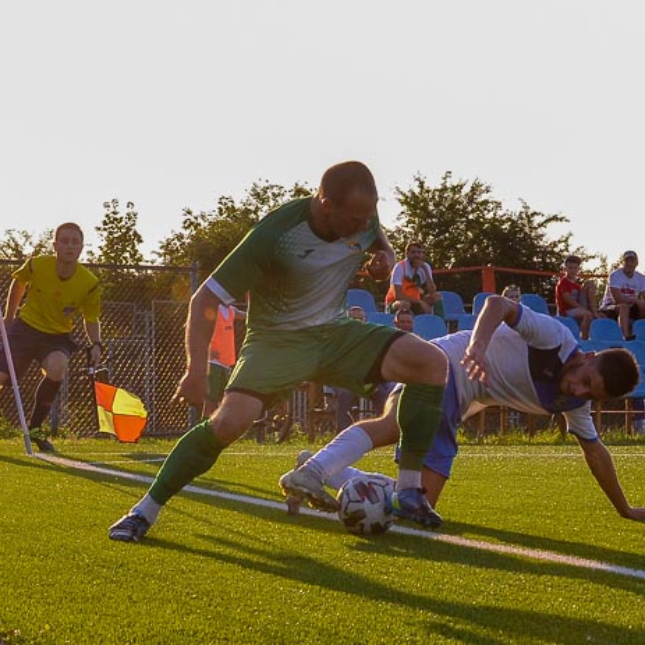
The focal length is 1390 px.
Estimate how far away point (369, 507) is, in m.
5.906
